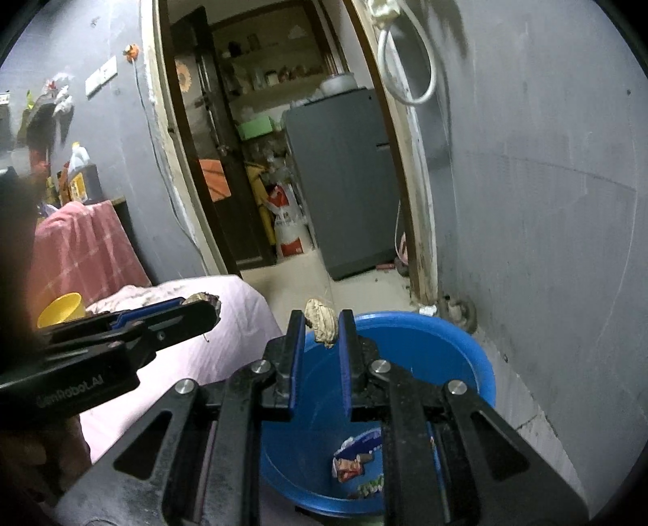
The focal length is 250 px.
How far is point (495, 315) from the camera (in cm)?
60.9
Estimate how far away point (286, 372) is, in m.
0.078
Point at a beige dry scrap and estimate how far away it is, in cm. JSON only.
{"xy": [320, 317], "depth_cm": 12.2}
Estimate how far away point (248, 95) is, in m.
1.619
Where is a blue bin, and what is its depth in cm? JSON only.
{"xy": [298, 450], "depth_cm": 27.3}
